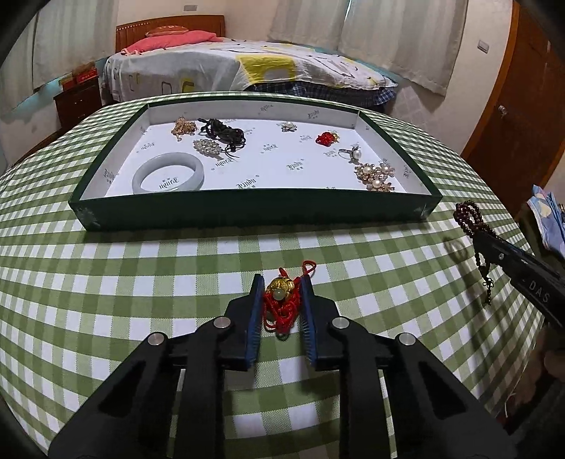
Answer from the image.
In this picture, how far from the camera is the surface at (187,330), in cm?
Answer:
10.4 centimeters
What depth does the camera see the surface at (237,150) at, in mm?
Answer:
224 millimeters
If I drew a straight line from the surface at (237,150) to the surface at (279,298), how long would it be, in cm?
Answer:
17.2 centimeters
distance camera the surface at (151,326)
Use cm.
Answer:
10.0 centimeters
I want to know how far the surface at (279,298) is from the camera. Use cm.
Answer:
11.5 centimeters
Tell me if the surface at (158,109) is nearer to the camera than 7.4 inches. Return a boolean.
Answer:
false
